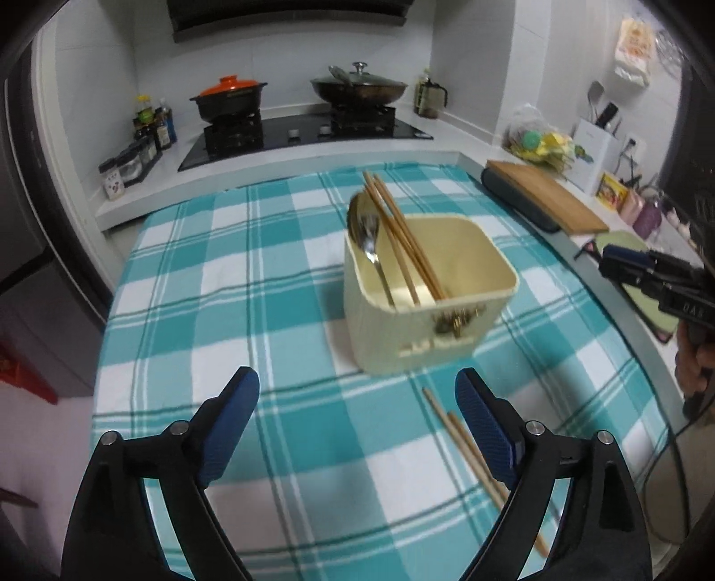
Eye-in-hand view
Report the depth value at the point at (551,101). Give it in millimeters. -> Estimated at 603 millimeters.
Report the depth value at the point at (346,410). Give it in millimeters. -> Estimated at 273 millimeters.
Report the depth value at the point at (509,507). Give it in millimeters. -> Estimated at 43 millimeters.
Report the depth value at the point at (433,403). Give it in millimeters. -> Estimated at 278 millimeters.
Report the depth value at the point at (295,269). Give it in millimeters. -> Estimated at 407 millimeters.
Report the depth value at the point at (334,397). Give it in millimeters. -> Estimated at 282 millimeters.
